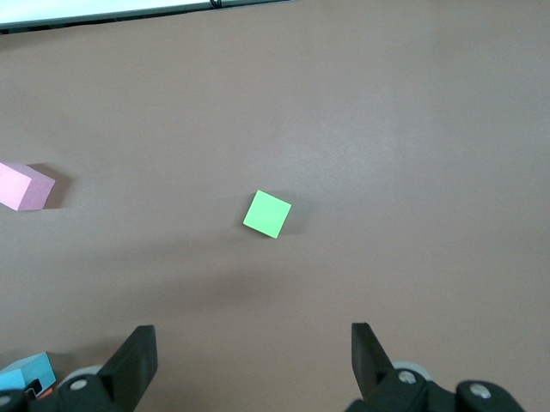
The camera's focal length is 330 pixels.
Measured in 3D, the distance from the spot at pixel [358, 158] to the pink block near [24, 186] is 55.9 cm.
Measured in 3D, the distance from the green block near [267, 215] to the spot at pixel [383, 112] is 27.6 cm.
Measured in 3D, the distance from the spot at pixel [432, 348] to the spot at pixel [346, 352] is 15.8 cm.
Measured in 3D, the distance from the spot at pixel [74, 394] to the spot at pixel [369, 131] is 57.3 cm.
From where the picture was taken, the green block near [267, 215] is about 54.0 cm away.
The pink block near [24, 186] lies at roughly 53.2 cm from the camera.
